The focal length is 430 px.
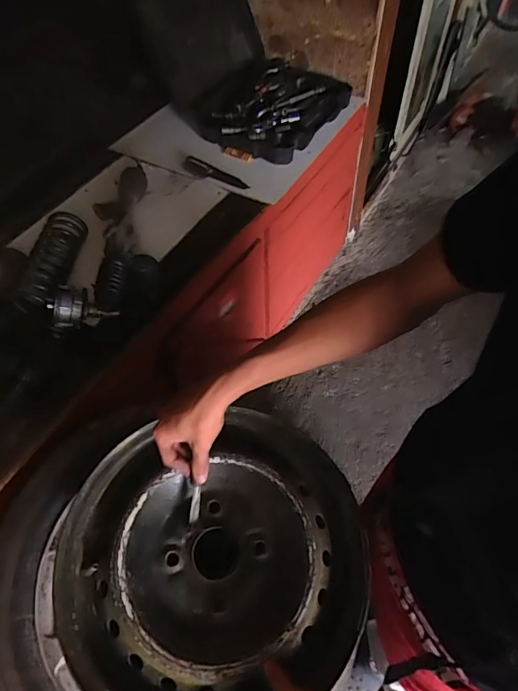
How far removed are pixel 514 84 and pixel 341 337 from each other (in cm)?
238.7

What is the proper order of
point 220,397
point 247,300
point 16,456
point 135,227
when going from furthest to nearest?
point 247,300, point 135,227, point 16,456, point 220,397

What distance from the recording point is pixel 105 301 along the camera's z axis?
0.867 metres

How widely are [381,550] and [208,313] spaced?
2.214ft

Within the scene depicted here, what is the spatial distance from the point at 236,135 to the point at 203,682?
45.83 inches

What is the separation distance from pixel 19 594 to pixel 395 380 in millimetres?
1245

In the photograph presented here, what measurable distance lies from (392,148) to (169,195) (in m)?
1.335

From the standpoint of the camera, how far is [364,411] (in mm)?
1495

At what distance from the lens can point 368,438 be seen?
4.828ft

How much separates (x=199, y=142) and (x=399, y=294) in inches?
40.08

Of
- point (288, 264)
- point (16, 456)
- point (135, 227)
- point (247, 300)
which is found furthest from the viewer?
point (288, 264)

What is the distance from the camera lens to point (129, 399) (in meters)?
0.976

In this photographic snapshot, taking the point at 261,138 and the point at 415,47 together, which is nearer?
the point at 261,138

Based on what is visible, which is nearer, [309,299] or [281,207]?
[281,207]

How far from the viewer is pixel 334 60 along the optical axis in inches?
52.28

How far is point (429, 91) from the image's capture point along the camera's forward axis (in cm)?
211.5

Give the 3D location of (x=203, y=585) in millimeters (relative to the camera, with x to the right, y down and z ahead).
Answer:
(-69, 298, 540)

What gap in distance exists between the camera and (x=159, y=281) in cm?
93.1

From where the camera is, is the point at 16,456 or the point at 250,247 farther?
the point at 250,247

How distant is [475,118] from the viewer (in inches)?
85.67

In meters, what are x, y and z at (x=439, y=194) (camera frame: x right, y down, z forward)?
(0.845, -0.705, 2.030)

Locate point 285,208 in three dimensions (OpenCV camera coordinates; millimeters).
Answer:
(75, -385, 1217)

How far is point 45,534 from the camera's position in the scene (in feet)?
2.202
